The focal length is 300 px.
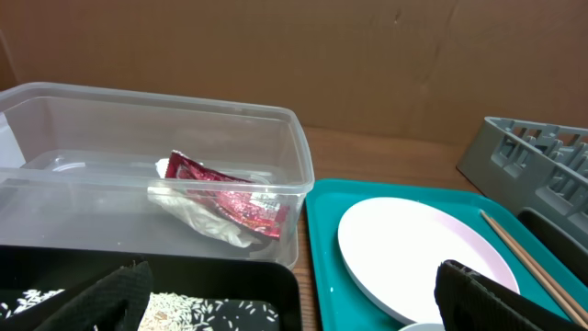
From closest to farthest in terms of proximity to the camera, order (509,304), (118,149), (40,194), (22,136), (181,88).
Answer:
(509,304) < (40,194) < (22,136) < (118,149) < (181,88)

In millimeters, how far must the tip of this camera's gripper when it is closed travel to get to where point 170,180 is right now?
161

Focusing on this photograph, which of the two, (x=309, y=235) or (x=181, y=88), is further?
(x=181, y=88)

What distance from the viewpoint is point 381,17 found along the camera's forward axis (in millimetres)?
527

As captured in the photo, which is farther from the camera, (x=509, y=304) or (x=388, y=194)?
(x=388, y=194)

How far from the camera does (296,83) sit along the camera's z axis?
58.3 centimetres

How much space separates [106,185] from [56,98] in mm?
215

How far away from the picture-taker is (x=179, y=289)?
0.828 ft

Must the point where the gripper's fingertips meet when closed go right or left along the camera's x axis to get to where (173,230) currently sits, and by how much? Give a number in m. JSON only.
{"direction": "left", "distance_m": 0.101}

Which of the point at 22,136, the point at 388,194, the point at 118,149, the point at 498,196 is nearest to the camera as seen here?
the point at 22,136

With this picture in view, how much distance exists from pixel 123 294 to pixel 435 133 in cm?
68.7

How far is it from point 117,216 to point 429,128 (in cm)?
61.2

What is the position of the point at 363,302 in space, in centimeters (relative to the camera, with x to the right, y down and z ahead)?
(6.5, 12.9, 28.4)

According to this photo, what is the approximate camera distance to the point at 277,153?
0.416 metres

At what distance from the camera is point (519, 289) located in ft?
1.066

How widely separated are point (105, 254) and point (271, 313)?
144 millimetres

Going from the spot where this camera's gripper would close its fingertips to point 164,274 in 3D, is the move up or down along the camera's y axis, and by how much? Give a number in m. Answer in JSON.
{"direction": "down", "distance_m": 0.055}

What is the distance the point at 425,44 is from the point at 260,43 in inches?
12.14

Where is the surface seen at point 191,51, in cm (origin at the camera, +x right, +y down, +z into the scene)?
(-19.1, -21.3, 54.7)

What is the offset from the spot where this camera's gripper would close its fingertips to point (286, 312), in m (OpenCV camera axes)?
(-0.007, 0.086, 0.149)

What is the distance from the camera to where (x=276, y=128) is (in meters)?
0.396

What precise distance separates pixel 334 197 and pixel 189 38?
0.386 metres

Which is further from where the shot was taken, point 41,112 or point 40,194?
point 41,112

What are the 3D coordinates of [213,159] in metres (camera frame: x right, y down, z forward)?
(-0.114, -0.010, 0.418)

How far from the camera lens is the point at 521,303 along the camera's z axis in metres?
0.065

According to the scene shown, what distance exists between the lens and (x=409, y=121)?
2.093 ft

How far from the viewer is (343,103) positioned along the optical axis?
60.9 cm
